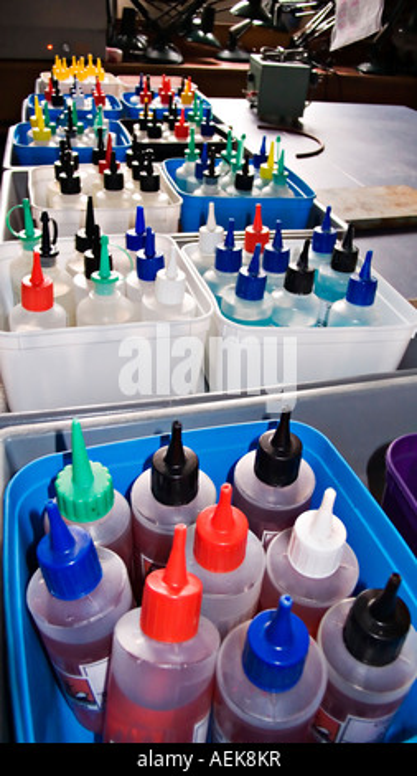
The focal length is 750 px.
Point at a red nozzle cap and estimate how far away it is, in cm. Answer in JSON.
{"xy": [172, 598], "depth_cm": 44.3}
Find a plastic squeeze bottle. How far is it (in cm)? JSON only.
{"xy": [78, 613], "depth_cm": 49.3}
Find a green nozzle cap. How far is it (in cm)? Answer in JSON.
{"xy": [83, 484], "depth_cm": 51.4}
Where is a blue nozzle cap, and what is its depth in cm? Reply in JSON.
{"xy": [68, 558], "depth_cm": 47.0}
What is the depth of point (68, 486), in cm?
51.9
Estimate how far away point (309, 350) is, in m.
0.76
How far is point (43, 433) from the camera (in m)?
0.62
